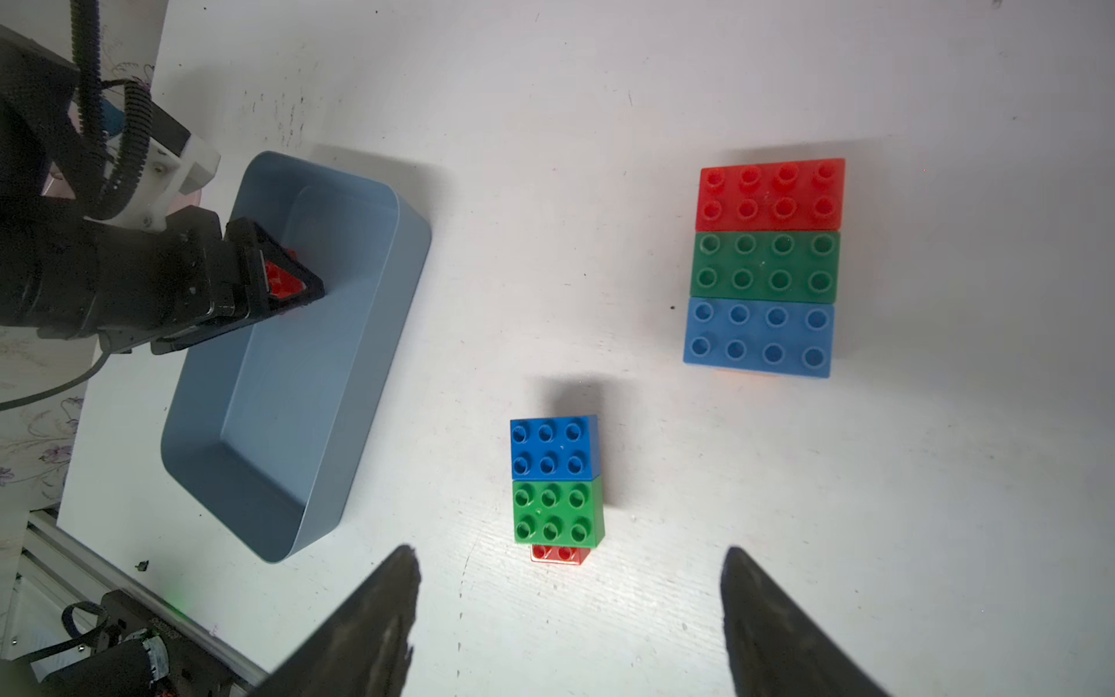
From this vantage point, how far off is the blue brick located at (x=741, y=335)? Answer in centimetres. 18.7 centimetres.
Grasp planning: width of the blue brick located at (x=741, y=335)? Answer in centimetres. 3.1 centimetres.
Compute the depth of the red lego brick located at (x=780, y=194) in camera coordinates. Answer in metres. 0.190 metres.
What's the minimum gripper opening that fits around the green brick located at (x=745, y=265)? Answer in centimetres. 3.1 centimetres.
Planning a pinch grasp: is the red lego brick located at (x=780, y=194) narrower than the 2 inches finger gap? Yes.
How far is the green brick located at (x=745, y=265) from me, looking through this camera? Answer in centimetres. 19.0 centimetres.
